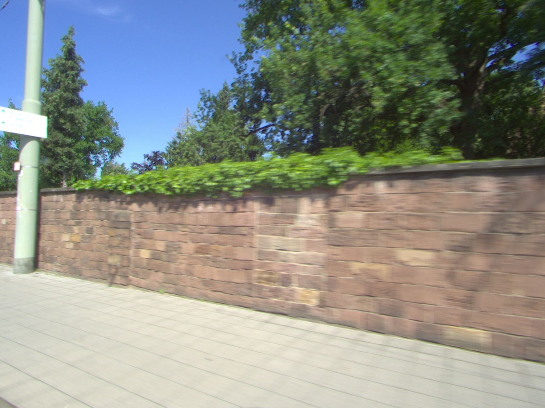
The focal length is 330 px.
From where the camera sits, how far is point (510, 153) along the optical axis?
740 inches

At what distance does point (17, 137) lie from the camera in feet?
25.6

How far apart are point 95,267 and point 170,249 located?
6.80 ft

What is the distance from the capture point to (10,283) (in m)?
6.39

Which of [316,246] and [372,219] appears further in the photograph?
[316,246]

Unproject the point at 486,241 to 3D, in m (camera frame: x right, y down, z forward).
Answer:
(2.22, 0.37, 3.61)

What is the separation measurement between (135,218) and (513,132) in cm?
2067

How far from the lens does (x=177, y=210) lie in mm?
5770

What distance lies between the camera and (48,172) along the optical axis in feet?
60.3

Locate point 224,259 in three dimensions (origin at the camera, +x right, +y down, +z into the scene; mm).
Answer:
(-754, 843, 5228)

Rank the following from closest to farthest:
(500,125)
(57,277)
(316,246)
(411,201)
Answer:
(411,201) → (316,246) → (57,277) → (500,125)

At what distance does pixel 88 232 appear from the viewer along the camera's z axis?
22.9 ft

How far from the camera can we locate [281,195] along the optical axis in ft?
15.7

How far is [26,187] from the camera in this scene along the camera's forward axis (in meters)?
8.08

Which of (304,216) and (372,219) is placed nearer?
(372,219)

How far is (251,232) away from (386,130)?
6809 mm

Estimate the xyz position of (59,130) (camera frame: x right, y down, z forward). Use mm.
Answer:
(-12418, -4157, 18878)

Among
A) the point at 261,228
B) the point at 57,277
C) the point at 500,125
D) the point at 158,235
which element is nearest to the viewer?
the point at 261,228

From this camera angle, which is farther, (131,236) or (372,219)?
(131,236)

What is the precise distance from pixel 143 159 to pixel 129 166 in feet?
12.7

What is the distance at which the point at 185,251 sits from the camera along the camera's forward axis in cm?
564

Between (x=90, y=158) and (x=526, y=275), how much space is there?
5326 centimetres

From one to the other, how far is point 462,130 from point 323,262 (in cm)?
1121
